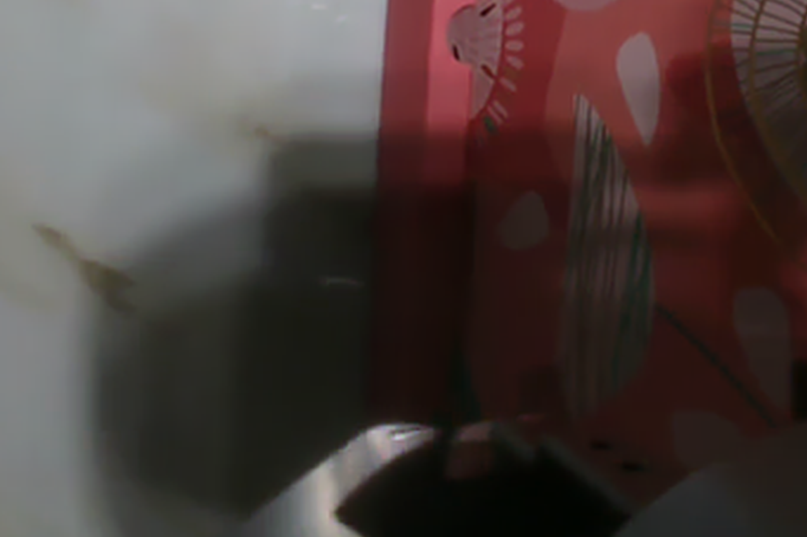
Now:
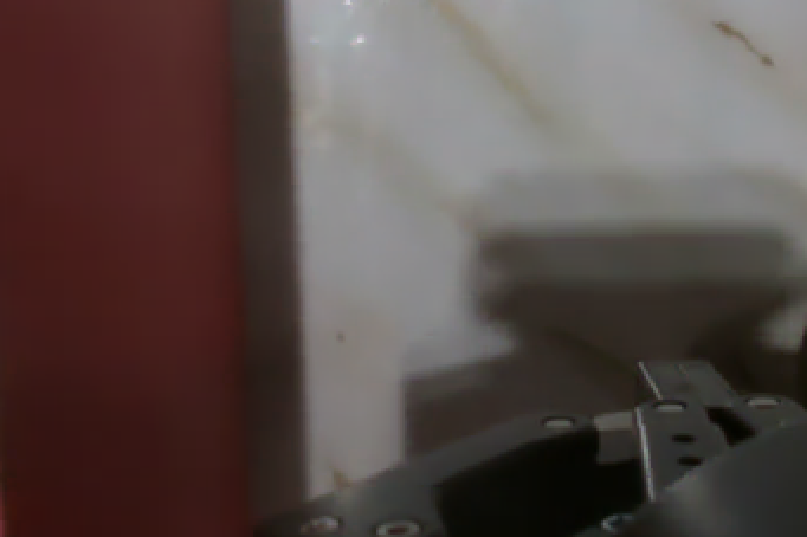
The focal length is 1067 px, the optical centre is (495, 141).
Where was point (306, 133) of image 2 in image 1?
hidden
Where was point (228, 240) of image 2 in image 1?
hidden
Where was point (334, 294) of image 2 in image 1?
hidden
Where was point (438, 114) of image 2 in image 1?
hidden
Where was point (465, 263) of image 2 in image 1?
hidden
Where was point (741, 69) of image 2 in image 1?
out of view
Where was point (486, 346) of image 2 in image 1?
hidden
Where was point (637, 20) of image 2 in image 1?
out of view
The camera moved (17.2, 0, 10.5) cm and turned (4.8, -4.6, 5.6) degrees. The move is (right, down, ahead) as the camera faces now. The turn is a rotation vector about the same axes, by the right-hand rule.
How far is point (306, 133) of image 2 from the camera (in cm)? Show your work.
In image 1: hidden, so can't triangulate
Estimated depth ~ 31.8 cm
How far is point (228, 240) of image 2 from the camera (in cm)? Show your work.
In image 1: hidden, so can't triangulate
Estimated depth ~ 31.2 cm
